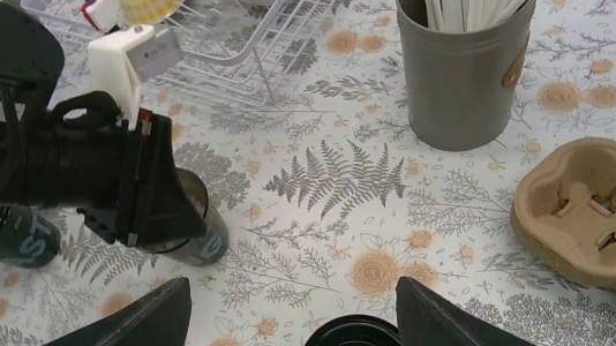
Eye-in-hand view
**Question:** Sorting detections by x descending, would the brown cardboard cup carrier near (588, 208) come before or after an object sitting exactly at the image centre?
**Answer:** before

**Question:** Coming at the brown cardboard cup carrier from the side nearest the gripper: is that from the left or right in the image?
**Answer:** left

